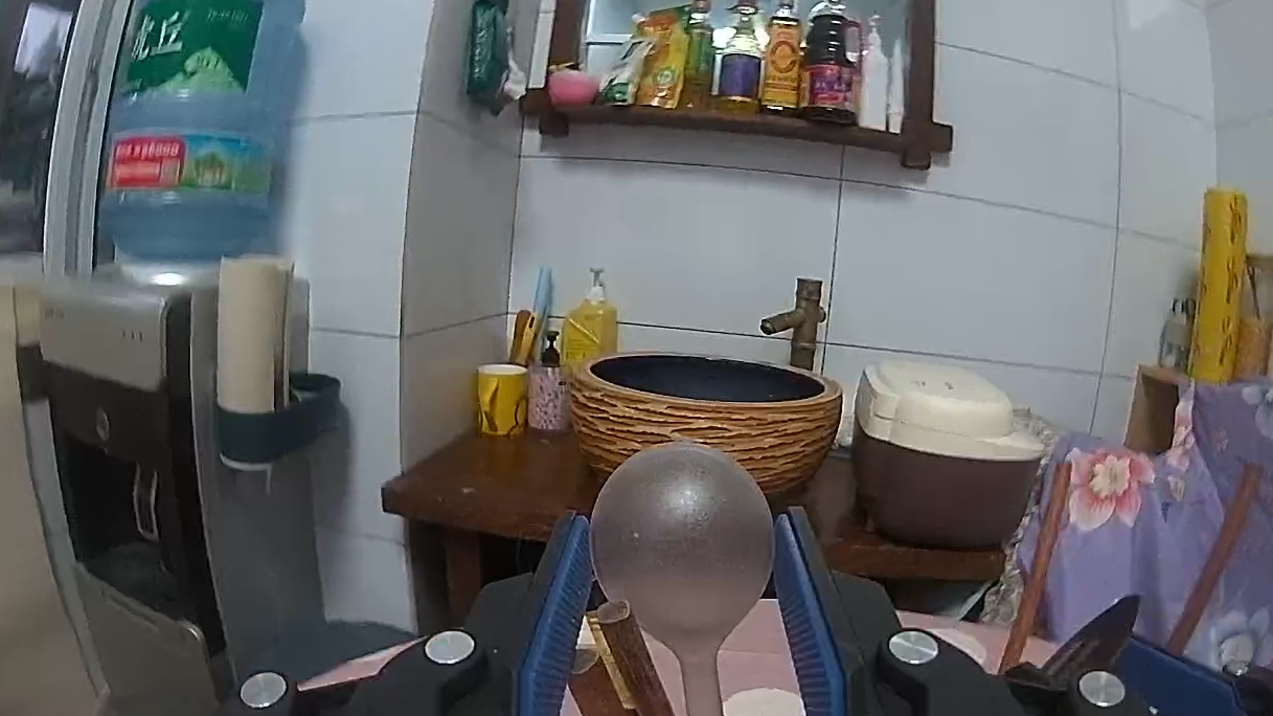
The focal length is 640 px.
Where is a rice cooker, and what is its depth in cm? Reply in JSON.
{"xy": [945, 454], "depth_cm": 65.4}
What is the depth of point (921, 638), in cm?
7.9
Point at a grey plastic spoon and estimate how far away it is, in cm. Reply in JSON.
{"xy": [682, 522], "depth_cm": 12.1}
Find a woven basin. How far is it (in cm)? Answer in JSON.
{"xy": [704, 418], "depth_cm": 73.3}
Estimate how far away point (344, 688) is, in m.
0.074
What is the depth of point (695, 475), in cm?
12.6
